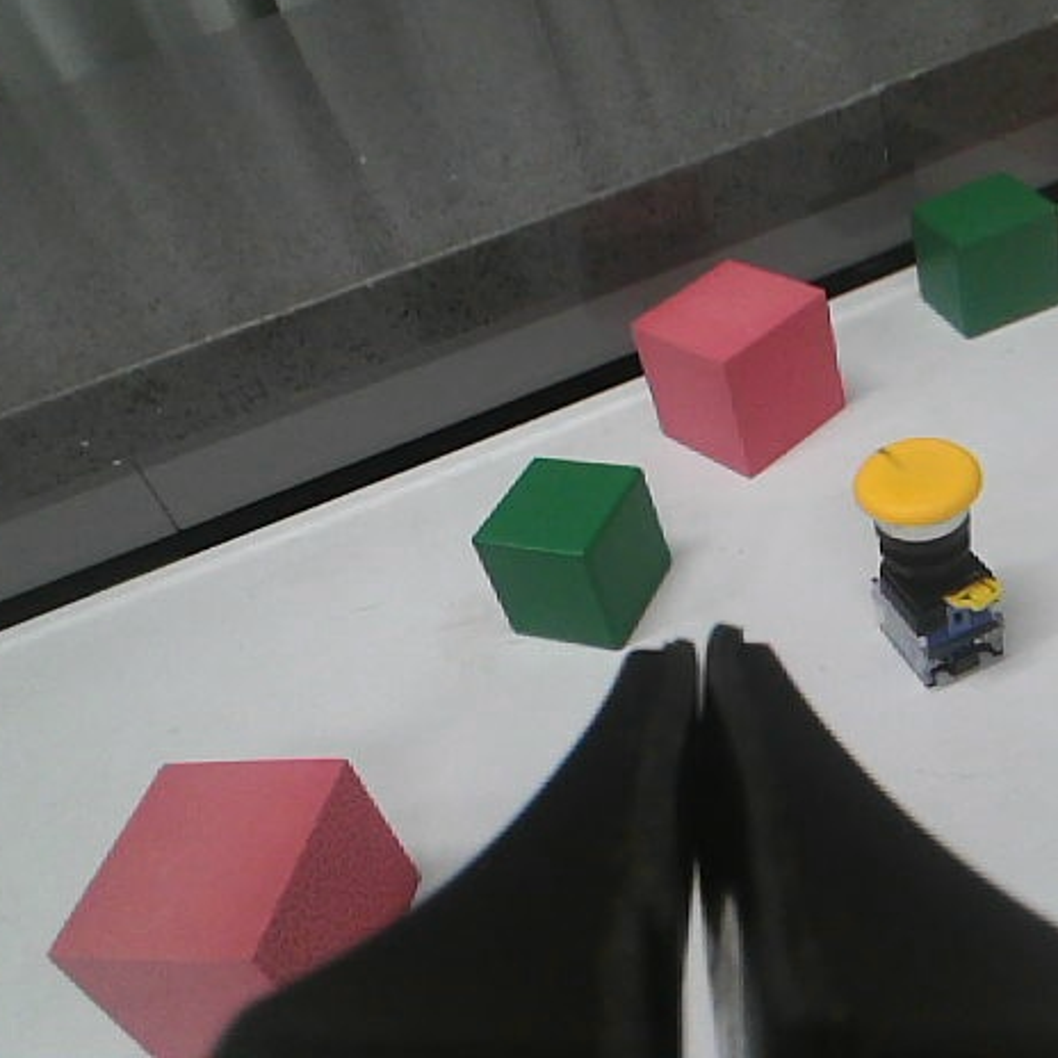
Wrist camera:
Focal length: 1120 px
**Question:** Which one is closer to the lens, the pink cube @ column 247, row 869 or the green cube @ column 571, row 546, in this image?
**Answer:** The pink cube.

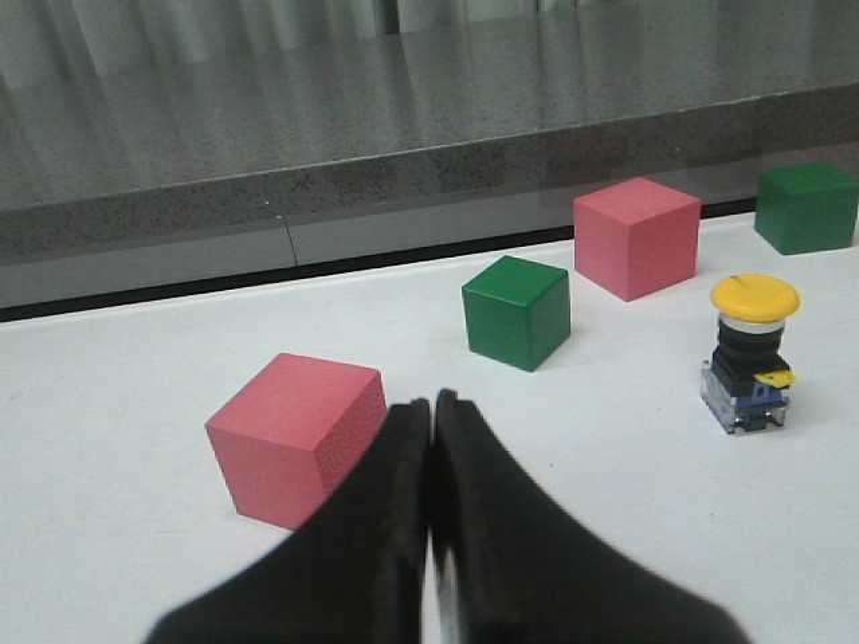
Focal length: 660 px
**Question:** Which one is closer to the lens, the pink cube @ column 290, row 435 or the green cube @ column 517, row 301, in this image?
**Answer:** The pink cube.

